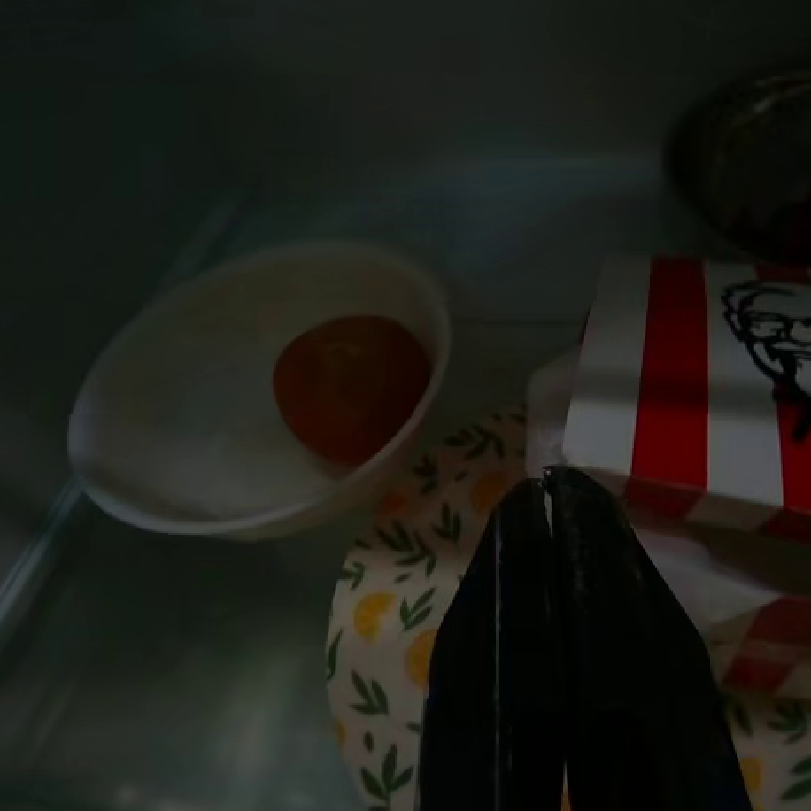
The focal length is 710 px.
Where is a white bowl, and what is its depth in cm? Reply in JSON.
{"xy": [183, 447], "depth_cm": 24.6}
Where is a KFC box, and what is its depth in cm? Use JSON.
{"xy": [780, 402], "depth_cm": 13.6}
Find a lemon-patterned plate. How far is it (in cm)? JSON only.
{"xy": [808, 756], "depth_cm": 15.7}
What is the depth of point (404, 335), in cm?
23.5
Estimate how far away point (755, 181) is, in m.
0.291
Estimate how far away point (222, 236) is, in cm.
37.6
